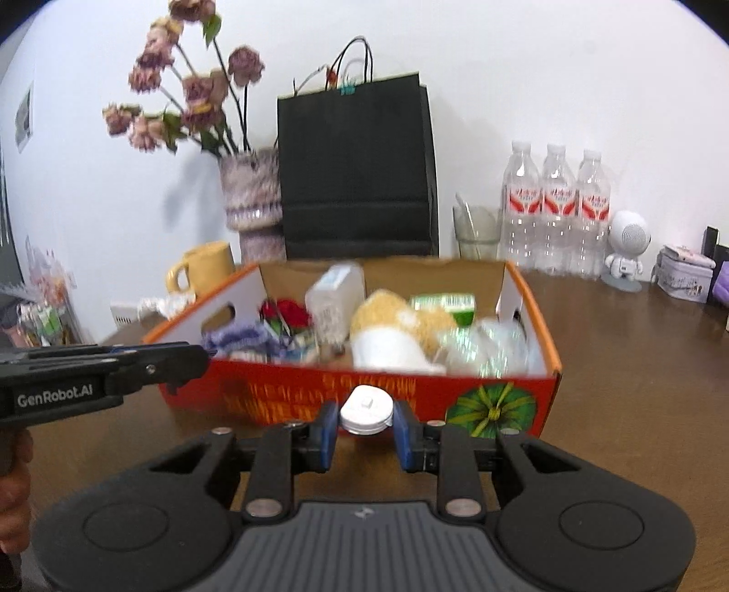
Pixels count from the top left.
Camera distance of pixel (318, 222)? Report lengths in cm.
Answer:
Roughly 53.6 centimetres from the viewpoint.
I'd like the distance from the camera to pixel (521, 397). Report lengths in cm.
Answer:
I'd say 18.3 centimetres.
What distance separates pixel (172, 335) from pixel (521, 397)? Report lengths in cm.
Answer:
They're about 29.9 centimetres apart.
